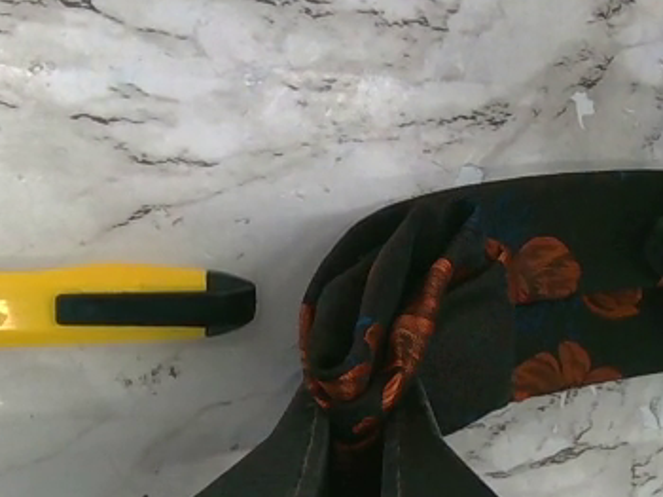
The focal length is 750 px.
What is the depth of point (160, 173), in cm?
15.6
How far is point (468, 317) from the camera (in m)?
0.142
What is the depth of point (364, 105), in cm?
17.2
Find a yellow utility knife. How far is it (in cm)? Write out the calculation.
Position in the image: (84, 304)
Opposite edges: (20, 272), (22, 346)
Apparent size = √((22 - 20)² + (346 - 272)²) = 74 px
True size ≈ 1.4 cm
Depth = focal length × true size / apparent size = 750 × 1.4 / 74 = 14.2 cm
